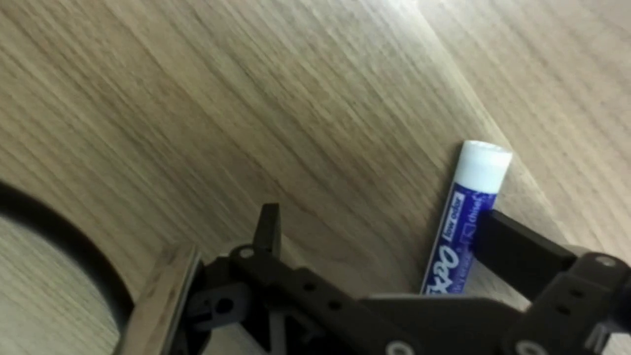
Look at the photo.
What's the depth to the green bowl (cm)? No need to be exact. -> I don't see a green bowl.
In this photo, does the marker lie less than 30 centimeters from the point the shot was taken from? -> yep
